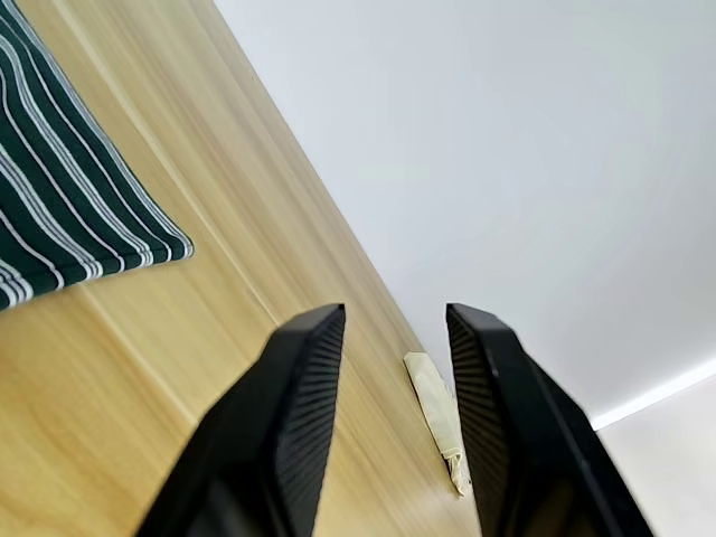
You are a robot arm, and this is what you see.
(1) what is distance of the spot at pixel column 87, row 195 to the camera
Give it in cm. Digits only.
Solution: 17.4
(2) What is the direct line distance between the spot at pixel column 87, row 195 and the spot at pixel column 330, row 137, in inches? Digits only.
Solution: 18.8
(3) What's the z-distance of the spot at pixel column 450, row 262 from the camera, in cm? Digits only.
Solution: 65.8
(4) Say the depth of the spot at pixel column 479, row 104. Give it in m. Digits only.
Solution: 0.562
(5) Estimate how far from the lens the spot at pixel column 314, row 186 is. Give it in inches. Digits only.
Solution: 24.9
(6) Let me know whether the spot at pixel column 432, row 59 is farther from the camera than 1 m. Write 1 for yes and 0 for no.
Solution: 0
